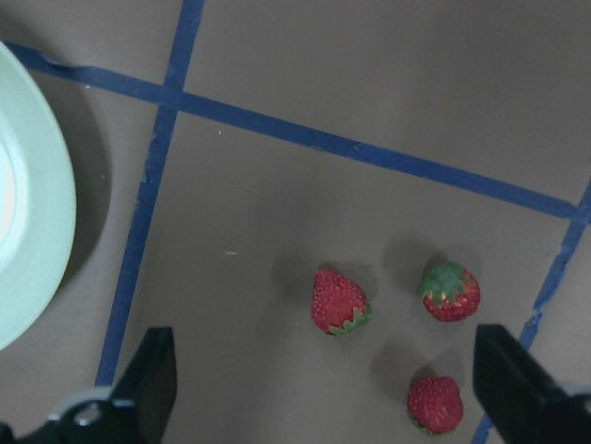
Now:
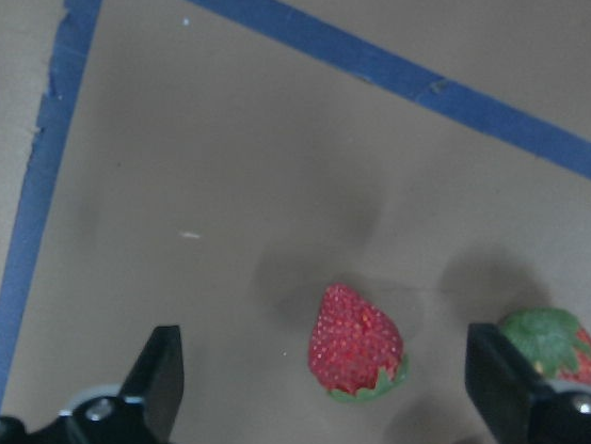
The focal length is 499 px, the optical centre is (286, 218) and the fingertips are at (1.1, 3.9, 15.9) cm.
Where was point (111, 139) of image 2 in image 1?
[180, 201]
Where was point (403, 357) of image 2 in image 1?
[367, 304]
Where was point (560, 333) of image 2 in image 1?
[452, 274]
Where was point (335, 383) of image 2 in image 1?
[329, 323]
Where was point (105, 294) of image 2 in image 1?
[178, 298]
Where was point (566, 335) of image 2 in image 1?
[456, 274]
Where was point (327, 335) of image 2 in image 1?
[320, 297]
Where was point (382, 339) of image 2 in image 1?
[352, 292]
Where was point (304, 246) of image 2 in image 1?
[299, 248]
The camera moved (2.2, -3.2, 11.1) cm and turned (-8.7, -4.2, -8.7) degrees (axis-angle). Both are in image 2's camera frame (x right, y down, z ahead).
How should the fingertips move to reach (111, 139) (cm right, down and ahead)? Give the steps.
In image 1: (180, 201)
Lens distortion: small
Corrected for the turn = (180, 201) rotated by (8.7, 4.2, 8.7) degrees = (226, 112)
Shift in x = 226 - 111 = 115 px
Pixels from centre = 226 - 286 = -60 px
Depth = (focal length · move right - pixels from centre · move ahead) / shift = (499 · 2.2 - (-60) · 11.1) / 115 = (1097.8 - (-666)) / 115 = 1763.8 / 115 = 15.3 cm
Right of the camera = (x - centre x) · depth / focal length = (111 - 286) · 15.3 / 499 = -5.4 cm
Down from the camera = (y - centre y) · depth / focal length = (139 - 218) · 15.3 / 499 = -2.4 cm
From the fingertips = (right, down, depth) - fingertips = (-5.4, -2.4, 15.3) - (1.1, 3.9, 15.9) = (-6.5, -6.3, -0.6) cm
Between the fingers? no
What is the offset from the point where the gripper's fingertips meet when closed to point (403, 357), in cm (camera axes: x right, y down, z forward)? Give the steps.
In image 1: (367, 304)
Lens distortion: small
Corrected for the turn = (367, 304) rotated by (8.7, 4.2, 8.7) degrees = (395, 242)
Shift in y = 242 - 357 = -115 px
Pixels from centre = 242 - 218 = 24 px
Depth = (focal length · move down - pixels from centre · move ahead) / shift = (499 · (-3.2) - 24 · 11.1) / (-115) = (-1596.8 - 266.4) / (-115) = -1863.2 / (-115) = 16.2 cm
Right of the camera = (x - centre x) · depth / focal length = (403 - 286) · 16.2 / 499 = 3.8 cm
Down from the camera = (y - centre y) · depth / focal length = (357 - 218) · 16.2 / 499 = 4.5 cm
From the fingertips = (right, down, depth) - fingertips = (3.8, 4.5, 16.2) - (1.1, 3.9, 15.9) = (2.7, 0.6, 0.3) cm
Between the fingers? maybe
